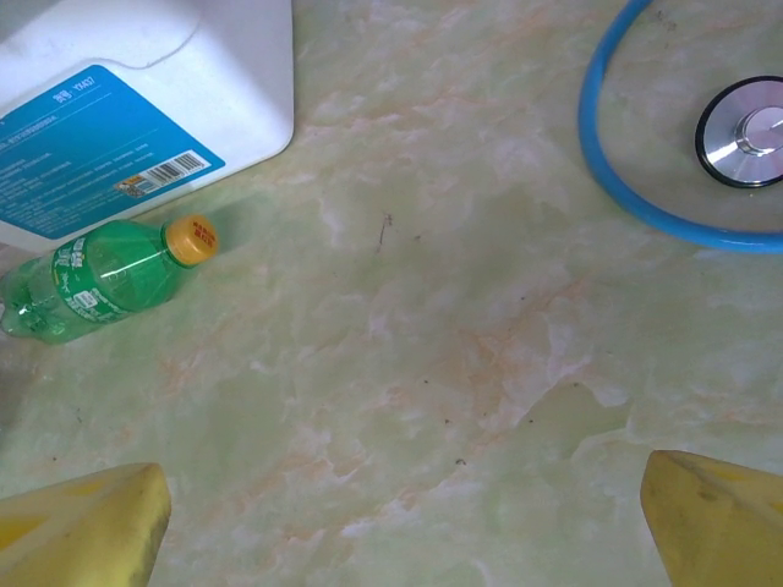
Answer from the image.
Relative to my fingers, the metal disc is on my right.
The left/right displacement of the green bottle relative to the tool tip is 16.9 centimetres left.
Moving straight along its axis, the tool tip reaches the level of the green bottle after 20.5 centimetres.
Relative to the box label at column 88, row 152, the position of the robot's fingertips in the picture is lower.
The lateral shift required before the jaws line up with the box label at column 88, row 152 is 19.9 centimetres left.
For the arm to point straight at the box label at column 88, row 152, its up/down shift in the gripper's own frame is 2.8 centimetres up.
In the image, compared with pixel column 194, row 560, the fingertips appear higher.
